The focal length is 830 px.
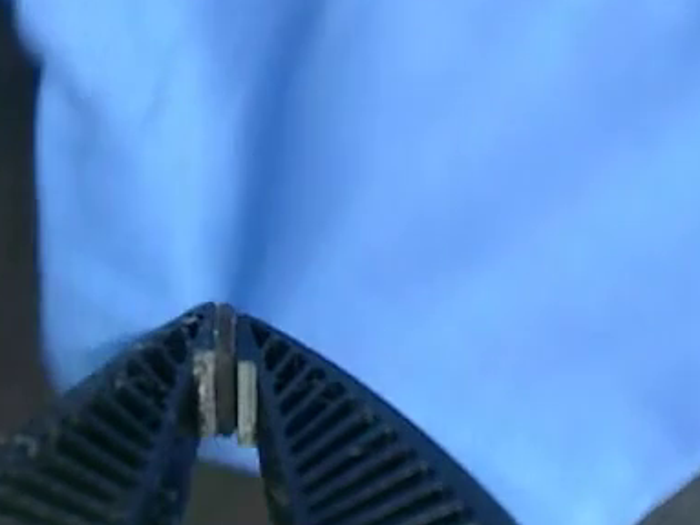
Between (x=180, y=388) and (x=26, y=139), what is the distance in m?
0.048

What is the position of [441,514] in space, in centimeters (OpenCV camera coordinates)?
(0.9, 2.7, 9.2)

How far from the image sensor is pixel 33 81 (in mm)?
119

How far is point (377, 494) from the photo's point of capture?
0.095 m

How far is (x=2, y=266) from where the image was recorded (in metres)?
0.137

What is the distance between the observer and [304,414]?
0.108 m

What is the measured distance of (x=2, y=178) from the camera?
0.422 feet

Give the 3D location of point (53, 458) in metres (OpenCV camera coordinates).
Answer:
(-0.034, 0.022, 0.093)

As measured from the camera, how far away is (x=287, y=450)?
101mm

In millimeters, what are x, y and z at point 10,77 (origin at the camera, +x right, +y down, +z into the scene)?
(-51, -28, 120)

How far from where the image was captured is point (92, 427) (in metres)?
0.099

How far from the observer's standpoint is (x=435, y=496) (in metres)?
0.095

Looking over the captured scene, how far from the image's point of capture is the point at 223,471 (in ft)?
0.528

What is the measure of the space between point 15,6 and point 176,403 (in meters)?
0.061

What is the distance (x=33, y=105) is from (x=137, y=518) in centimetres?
6.6
